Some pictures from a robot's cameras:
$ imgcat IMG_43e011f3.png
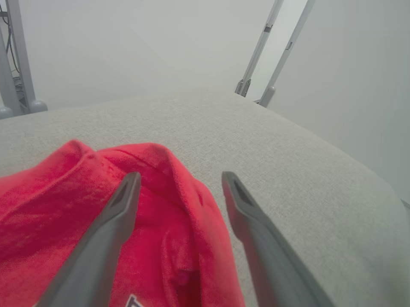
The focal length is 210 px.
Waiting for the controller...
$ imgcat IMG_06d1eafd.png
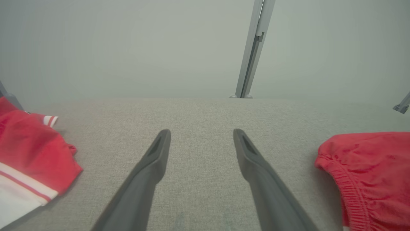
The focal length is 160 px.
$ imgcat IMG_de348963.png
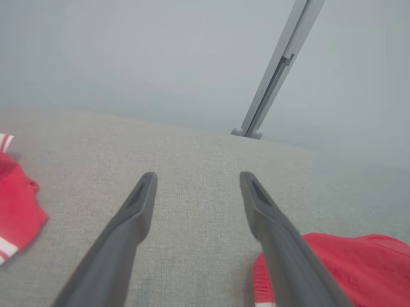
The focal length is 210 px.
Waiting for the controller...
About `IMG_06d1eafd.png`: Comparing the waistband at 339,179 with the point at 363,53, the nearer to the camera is the waistband at 339,179.
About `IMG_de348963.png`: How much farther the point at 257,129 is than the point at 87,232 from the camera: 57.4 cm.
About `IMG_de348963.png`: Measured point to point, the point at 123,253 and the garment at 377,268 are 23.4 cm apart.
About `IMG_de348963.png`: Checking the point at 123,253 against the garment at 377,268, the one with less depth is the point at 123,253.
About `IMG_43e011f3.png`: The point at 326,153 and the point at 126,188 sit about 41.4 cm from each other.
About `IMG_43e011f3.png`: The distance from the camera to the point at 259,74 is 119.3 cm.
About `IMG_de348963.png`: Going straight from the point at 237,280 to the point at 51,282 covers 16.1 cm.
